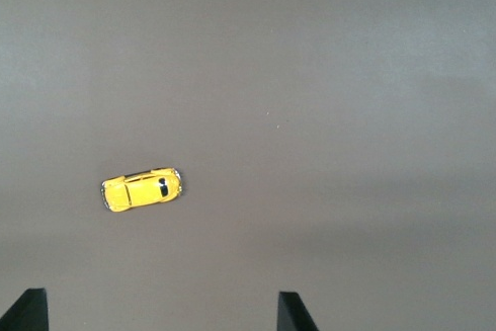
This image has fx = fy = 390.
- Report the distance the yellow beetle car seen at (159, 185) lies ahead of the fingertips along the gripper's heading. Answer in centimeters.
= 36.5
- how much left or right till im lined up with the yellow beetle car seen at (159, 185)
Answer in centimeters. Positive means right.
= -2.9
